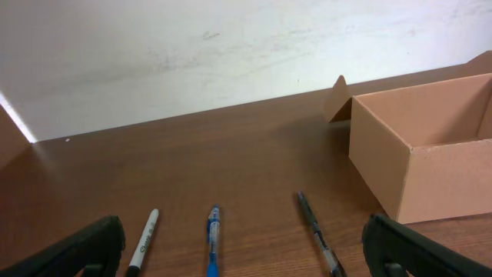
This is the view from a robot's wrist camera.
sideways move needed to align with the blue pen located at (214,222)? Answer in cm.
left: 3.9
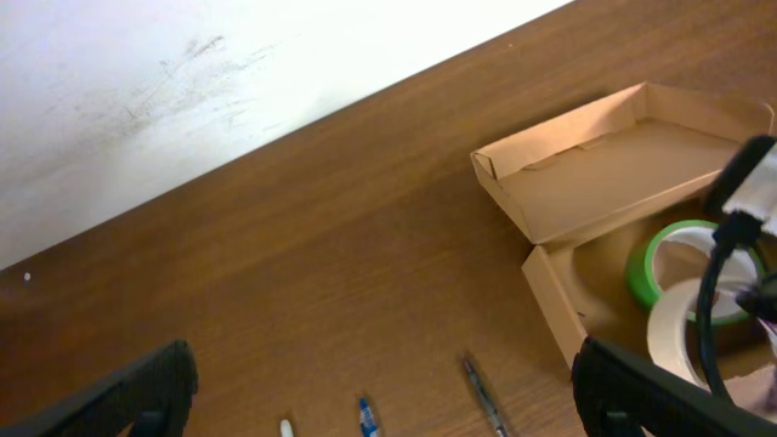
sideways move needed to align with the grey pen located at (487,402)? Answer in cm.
right: 9.6
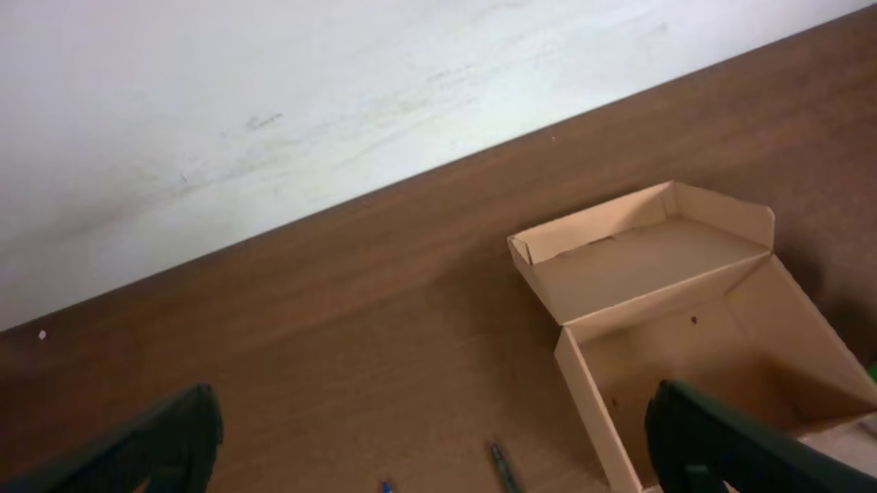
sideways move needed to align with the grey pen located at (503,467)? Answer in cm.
right: 6.2
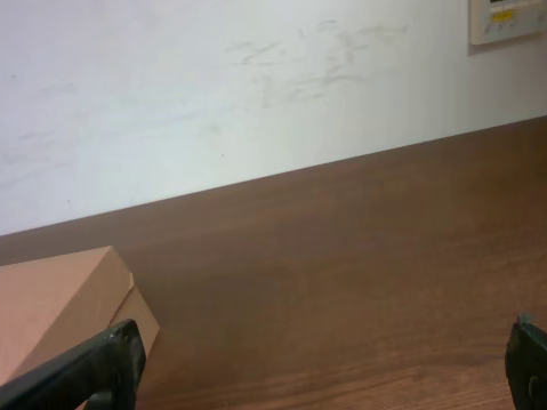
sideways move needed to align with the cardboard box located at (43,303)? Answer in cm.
left: 19.0
